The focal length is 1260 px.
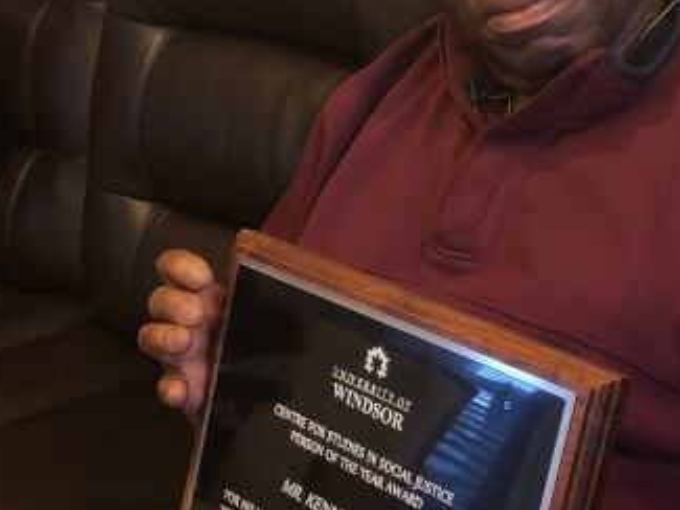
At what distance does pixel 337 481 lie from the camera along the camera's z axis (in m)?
0.82

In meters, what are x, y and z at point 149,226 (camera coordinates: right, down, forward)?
(-0.24, -0.04, 1.66)

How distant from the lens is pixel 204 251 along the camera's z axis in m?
1.57

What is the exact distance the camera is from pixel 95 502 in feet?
4.46

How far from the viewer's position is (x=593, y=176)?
35.5 inches

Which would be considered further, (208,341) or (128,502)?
(128,502)

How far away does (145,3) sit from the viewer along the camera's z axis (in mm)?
1635

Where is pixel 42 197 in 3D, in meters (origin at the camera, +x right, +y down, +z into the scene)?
(-0.41, -0.08, 1.83)

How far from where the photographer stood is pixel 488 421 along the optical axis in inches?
27.9

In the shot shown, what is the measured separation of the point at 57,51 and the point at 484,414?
121 centimetres

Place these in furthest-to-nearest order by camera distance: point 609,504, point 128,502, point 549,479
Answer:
point 128,502 → point 609,504 → point 549,479

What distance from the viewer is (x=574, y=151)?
922 mm

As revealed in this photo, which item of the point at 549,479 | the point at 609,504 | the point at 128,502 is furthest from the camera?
the point at 128,502

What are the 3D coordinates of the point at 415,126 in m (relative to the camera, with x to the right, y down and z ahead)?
(0.07, -0.11, 1.08)

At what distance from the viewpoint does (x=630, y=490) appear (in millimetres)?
873

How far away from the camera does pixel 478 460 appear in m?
0.72

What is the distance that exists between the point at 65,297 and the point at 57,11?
401mm

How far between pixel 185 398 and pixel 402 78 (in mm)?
348

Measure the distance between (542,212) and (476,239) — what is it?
6 cm

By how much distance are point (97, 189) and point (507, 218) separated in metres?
0.92

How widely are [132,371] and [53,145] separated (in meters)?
0.38

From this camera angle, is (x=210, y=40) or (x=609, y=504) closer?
(x=609, y=504)

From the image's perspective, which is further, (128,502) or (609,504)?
(128,502)
